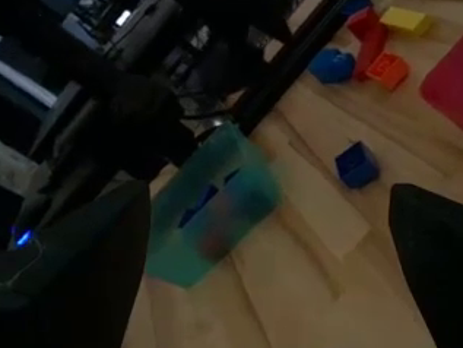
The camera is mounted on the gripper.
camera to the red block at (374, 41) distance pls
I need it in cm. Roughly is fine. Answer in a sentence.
From the lens, the red block at (374, 41) is about 56 centimeters away.
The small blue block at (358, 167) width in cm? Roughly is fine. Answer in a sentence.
Width-wise, the small blue block at (358, 167) comes in at 4 centimeters.
